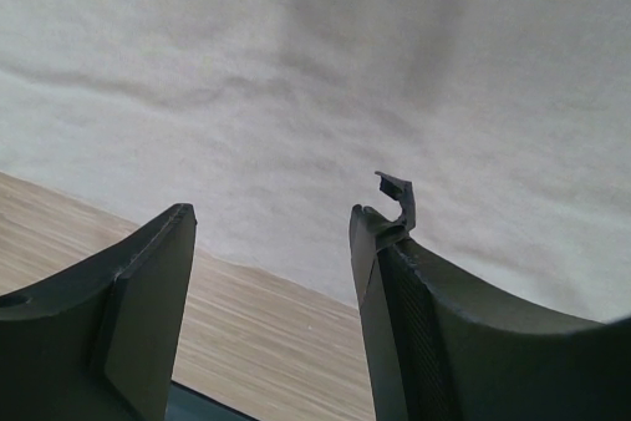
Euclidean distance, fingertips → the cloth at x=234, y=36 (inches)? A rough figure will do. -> 3 in.
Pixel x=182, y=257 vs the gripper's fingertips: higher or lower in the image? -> Lower.
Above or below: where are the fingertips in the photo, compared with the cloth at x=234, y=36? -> Below.
